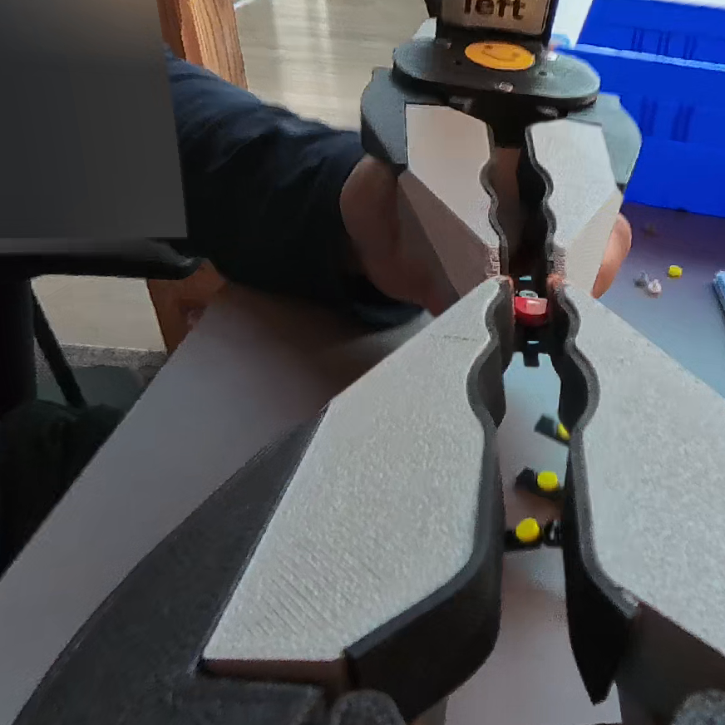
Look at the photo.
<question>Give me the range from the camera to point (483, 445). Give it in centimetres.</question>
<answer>Point (483, 445) sits about 9.0 cm away.</answer>
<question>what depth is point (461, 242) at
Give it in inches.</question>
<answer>I'd say 6.5 in.</answer>
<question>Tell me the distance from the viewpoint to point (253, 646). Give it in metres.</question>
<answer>About 0.070 m from the camera.</answer>
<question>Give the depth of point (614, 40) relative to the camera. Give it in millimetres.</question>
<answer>It's about 555 mm away.</answer>
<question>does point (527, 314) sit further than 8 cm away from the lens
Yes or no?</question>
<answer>Yes.</answer>
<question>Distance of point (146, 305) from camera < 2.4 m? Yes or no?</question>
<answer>Yes.</answer>
